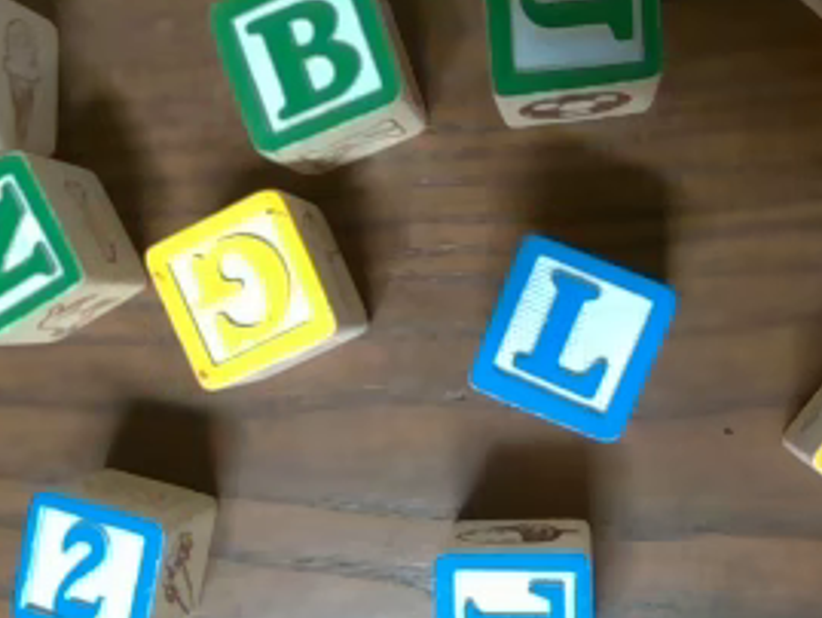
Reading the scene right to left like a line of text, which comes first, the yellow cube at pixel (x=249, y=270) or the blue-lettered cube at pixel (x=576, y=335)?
the blue-lettered cube

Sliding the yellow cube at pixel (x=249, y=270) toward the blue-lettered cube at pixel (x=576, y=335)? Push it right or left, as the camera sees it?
right

